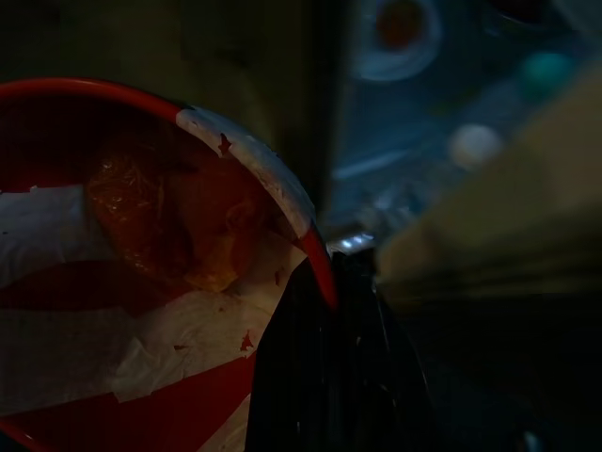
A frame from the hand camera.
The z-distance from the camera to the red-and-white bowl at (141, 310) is 146 mm.
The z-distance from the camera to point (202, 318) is 143 mm.
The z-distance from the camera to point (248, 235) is 122 mm.
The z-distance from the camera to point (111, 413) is 134 mm.
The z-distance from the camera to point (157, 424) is 136 mm.
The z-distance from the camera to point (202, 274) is 131 mm.
